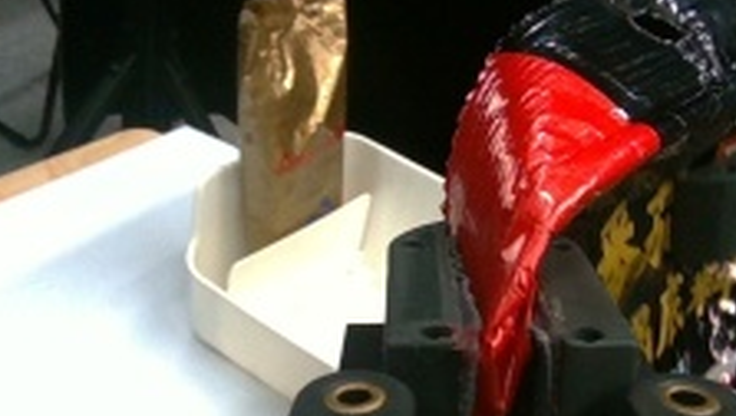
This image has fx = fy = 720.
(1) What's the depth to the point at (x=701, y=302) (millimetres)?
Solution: 166 mm from the camera.
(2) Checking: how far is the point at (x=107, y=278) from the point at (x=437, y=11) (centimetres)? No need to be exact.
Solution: It's about 73 cm.
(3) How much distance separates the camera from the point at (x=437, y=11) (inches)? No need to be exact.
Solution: Looks like 41 in.
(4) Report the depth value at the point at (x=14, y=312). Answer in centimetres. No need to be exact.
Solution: Looks like 40 cm.
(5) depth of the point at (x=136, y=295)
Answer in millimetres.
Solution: 426 mm from the camera.
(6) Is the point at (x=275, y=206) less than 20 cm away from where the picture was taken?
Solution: Nope
